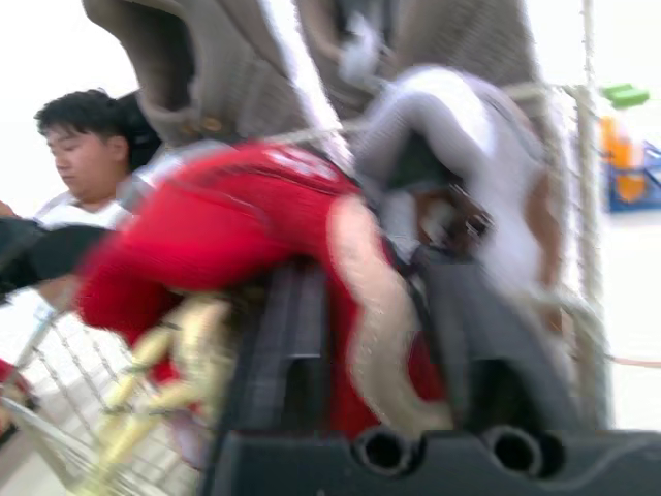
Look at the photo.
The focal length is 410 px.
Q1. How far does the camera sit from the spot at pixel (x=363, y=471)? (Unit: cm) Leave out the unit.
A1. 5.2

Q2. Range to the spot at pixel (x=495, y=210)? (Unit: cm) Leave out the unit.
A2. 9.2

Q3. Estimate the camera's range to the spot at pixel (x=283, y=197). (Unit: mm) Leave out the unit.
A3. 84

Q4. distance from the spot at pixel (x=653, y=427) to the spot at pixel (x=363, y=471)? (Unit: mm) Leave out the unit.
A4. 222

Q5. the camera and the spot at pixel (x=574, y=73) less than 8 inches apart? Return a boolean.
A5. true

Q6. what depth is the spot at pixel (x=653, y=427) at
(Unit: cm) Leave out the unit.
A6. 19.6

